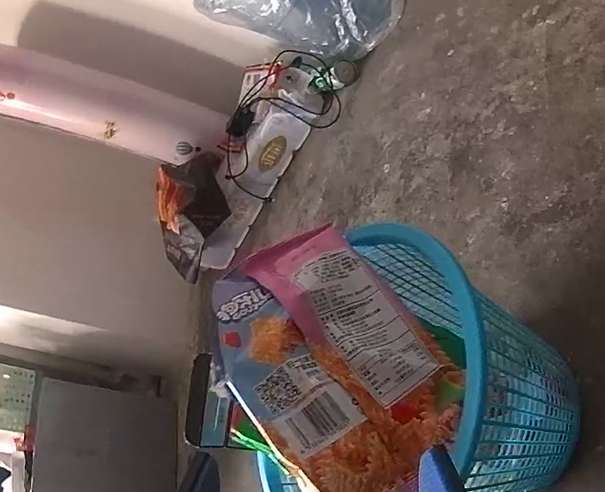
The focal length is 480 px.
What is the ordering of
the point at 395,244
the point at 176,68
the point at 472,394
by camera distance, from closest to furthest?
1. the point at 472,394
2. the point at 395,244
3. the point at 176,68

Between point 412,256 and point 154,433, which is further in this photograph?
point 154,433

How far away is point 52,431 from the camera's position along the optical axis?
3.476 ft

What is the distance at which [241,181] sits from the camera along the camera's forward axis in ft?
3.600

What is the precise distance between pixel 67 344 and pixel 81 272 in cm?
21.7

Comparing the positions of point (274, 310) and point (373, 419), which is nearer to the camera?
point (373, 419)

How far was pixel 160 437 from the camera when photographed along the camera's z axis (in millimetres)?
1221

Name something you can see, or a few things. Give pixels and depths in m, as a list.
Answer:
- snack bag (344, 377): 0.270 m
- basket (522, 400): 0.276 m

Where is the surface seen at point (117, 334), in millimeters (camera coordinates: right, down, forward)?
(-509, 225, 1222)

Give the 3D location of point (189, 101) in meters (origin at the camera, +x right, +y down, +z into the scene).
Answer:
(-0.323, -0.429, 1.317)

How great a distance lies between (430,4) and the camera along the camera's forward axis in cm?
79.8

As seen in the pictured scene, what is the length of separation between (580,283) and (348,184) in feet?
1.631

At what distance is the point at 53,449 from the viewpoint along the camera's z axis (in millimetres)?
1033

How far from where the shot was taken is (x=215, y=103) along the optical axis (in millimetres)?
1354

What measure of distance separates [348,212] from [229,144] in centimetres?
48.6

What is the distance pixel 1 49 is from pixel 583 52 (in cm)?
122.8

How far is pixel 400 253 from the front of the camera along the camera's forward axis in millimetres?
344

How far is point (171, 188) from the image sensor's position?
109.7 centimetres
